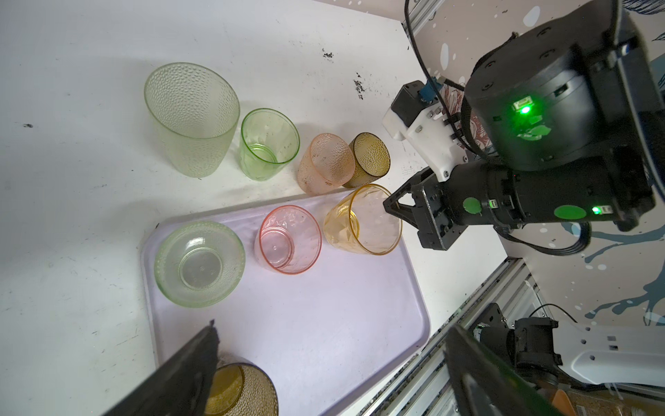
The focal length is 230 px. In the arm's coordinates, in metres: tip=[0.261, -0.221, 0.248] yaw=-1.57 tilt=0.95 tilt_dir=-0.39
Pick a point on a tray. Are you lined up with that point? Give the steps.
Tray: pixel (324, 324)
Spot straight below the gripper: (236, 316)
Error right in the image ≈ 0.120 m
Error up in the image ≈ -0.013 m
Image right, in the arm's axes = (cos(yaw), sin(yaw)) = (cos(-1.57), sin(-1.57)) = (0.001, -1.000)
Image up, in the arm's axes = (-sin(yaw), cos(yaw)) = (1.000, 0.001)
Move = error right * image right + error up * image up = 0.120 * (0.001, -1.000) + (-0.013) * (1.000, 0.001) = (-0.013, -0.120) m
Target = tip + move = (0.261, -0.221) + (-0.013, -0.120) = (0.248, -0.341) m
Distance to move = sqrt((-0.013)^2 + (-0.120)^2) = 0.121 m
Lined up (within 0.02 m)? 0.121 >= 0.02, so no
